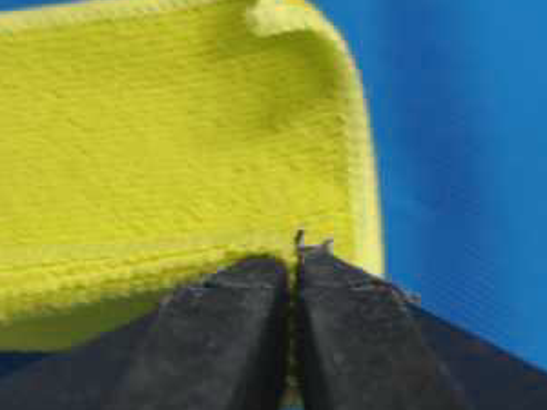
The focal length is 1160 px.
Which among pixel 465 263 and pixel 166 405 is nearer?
pixel 166 405

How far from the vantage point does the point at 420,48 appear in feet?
0.72

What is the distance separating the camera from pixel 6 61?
0.19 metres

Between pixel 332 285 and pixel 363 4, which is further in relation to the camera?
pixel 363 4

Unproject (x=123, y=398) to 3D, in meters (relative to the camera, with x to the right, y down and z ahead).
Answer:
(-0.011, 0.015, 0.088)

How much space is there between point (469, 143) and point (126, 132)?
6.5 cm

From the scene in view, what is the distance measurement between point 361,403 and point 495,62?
14.0 cm

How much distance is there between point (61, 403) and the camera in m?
0.09

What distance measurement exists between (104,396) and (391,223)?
0.12 m

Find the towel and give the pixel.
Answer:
[30, 153]

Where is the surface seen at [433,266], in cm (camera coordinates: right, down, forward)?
(2.8, 1.1, 20.2)

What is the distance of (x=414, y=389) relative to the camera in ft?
0.30

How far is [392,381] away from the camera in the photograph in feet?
0.31

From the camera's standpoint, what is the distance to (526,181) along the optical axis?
209mm

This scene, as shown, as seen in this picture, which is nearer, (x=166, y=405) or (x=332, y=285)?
(x=166, y=405)

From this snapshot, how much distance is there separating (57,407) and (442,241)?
12.8cm

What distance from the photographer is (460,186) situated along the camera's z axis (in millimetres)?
209

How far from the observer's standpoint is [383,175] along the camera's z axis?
0.679 ft
